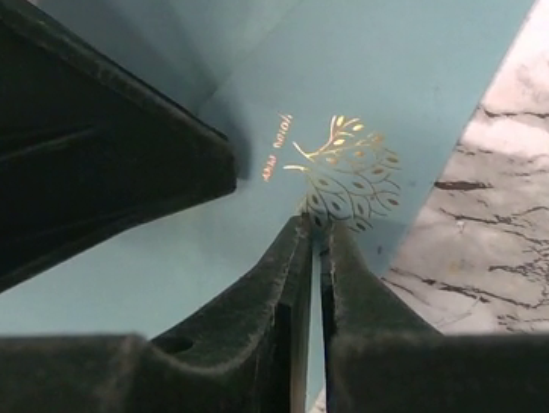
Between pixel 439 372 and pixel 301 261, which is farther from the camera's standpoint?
pixel 301 261

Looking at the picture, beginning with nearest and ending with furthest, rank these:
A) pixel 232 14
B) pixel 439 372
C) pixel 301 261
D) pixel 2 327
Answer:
pixel 439 372
pixel 301 261
pixel 232 14
pixel 2 327

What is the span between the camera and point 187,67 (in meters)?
0.150

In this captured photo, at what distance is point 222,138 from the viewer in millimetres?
143

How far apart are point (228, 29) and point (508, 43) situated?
0.066m

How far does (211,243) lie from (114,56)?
0.055 meters

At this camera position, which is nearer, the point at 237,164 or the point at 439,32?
the point at 439,32

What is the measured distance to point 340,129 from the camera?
0.143 metres

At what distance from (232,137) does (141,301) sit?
0.059m

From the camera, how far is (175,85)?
5.99 inches

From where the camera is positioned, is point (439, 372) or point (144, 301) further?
point (144, 301)

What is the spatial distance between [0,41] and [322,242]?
0.078 meters

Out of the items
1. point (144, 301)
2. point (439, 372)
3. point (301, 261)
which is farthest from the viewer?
point (144, 301)

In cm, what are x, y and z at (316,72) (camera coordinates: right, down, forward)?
(1.0, -3.2, 13.9)

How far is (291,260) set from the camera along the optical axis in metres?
0.116

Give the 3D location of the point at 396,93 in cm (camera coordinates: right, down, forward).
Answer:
(2.8, -2.6, 13.5)

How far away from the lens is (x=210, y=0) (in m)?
0.142

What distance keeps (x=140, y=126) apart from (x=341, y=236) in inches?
1.94

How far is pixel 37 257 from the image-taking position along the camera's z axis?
0.401 feet

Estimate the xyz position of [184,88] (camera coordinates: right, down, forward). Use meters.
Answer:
(-0.023, -0.030, 0.152)

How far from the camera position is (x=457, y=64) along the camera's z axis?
0.129m

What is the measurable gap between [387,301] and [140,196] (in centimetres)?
6.6

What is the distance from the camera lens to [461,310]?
15.1 centimetres
